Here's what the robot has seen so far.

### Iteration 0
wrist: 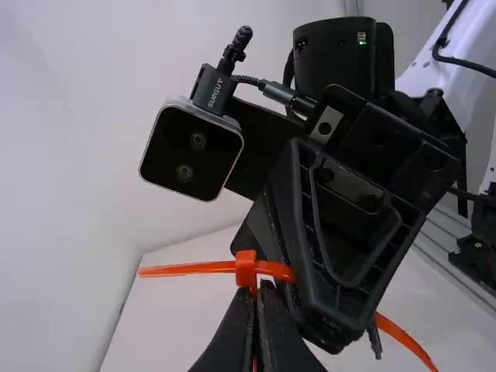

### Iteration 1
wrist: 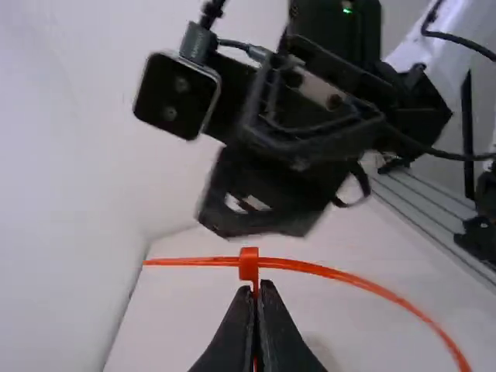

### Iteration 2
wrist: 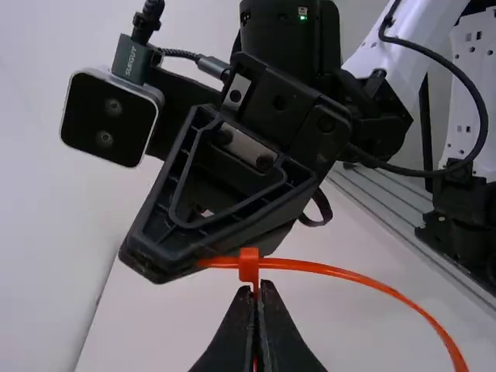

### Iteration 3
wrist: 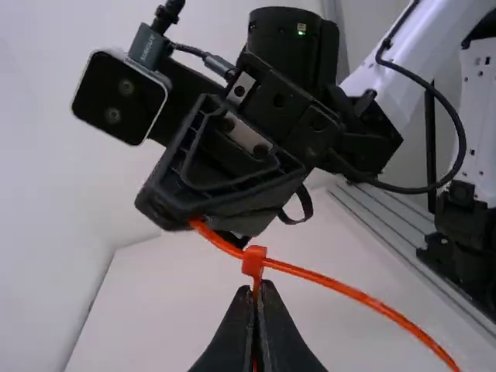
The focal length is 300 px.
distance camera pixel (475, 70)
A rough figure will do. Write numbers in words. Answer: Fourteen inches.
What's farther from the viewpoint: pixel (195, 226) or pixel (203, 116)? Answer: Pixel (203, 116).
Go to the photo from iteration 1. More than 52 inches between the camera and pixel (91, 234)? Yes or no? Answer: No.
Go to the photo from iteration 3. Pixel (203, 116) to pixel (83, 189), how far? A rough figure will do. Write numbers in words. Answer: Thirty-three inches.
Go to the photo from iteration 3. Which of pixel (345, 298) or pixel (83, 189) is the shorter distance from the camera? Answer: Pixel (345, 298).
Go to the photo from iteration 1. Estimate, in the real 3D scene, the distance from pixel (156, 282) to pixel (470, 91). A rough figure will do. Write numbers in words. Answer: Thirty-two inches.
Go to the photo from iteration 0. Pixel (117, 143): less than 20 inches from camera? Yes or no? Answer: No.
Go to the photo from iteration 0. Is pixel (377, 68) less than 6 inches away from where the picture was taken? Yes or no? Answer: No.
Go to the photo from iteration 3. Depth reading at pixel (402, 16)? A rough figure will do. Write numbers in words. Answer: Twelve inches.
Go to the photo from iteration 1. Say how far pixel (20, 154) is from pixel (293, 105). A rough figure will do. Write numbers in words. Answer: Twenty-four inches.
